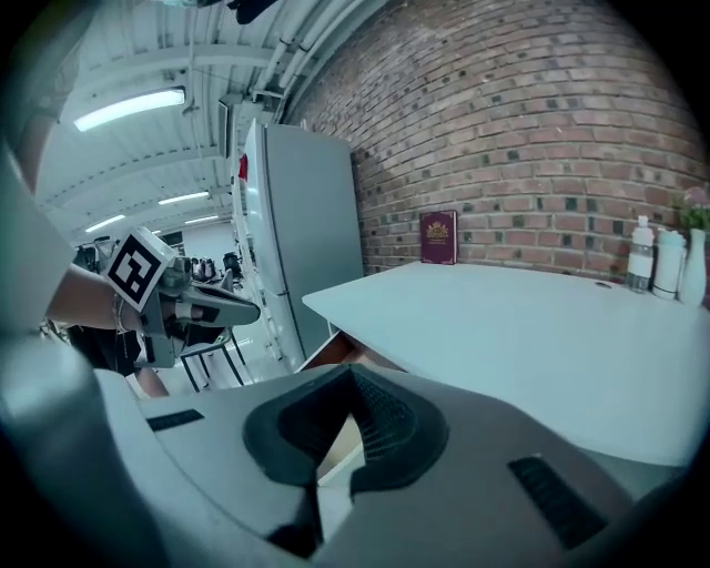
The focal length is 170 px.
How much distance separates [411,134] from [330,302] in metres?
0.84

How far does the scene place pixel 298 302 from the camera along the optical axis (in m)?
0.82

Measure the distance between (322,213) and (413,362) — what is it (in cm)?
82.0

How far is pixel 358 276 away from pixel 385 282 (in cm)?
53.1

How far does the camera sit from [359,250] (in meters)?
1.01

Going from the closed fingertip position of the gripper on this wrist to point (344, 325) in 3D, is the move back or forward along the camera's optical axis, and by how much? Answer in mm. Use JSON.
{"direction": "forward", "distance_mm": 188}

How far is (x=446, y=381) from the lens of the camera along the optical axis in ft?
0.48

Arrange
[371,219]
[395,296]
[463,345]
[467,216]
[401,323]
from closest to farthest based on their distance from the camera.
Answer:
[463,345] < [401,323] < [395,296] < [467,216] < [371,219]

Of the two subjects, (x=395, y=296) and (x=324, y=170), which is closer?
(x=395, y=296)

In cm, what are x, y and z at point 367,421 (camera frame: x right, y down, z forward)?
(0.9, 8.1, 8.3)

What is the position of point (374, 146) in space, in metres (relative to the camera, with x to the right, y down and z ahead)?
(0.121, -0.777, 0.792)

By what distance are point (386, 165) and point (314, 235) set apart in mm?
538

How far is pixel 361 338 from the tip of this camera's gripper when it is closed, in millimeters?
153

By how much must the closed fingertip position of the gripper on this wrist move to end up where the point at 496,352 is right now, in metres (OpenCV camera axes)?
(0.186, 0.032, 0.056)

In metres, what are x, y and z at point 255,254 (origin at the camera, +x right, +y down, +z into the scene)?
(-0.654, -0.197, 1.028)

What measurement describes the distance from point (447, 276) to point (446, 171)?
0.46m

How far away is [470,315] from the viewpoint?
255 millimetres

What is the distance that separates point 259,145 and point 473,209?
94.4cm

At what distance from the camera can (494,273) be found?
45.4 cm

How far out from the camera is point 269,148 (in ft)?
1.95

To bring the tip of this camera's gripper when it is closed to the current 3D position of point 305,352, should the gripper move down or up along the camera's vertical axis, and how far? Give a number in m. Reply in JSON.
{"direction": "down", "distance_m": 0.333}

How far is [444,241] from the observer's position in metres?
0.62

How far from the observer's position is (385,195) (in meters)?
0.84

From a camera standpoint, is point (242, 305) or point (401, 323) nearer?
point (242, 305)

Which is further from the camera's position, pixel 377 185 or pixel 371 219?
pixel 371 219

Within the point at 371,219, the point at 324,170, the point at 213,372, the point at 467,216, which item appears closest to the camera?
the point at 467,216

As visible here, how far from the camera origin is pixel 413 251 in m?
0.81
